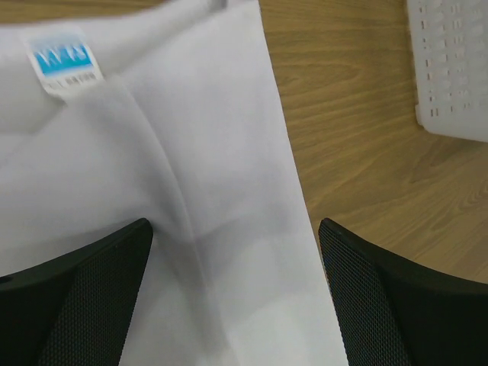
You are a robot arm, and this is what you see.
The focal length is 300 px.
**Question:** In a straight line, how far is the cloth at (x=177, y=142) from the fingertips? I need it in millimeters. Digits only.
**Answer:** 53

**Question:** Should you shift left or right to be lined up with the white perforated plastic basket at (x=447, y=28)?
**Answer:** right

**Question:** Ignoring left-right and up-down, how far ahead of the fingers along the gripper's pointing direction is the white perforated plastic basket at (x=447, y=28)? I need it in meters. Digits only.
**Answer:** 0.154

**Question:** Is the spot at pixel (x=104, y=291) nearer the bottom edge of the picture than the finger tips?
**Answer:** yes

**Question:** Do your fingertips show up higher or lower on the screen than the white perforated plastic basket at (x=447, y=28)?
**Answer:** lower

